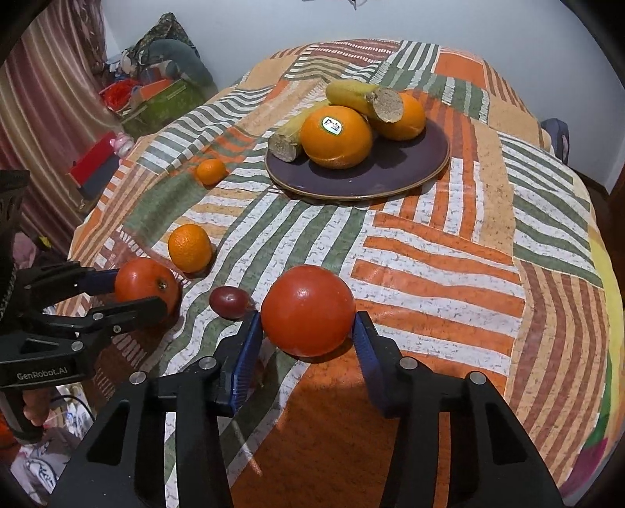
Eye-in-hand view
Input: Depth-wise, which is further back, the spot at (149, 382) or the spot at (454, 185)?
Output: spot at (454, 185)
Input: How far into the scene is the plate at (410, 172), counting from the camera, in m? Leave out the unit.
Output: 0.187
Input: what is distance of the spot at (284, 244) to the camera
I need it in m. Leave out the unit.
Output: 0.167
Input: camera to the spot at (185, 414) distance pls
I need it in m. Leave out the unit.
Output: 0.050
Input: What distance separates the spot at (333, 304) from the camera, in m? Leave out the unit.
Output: 0.101
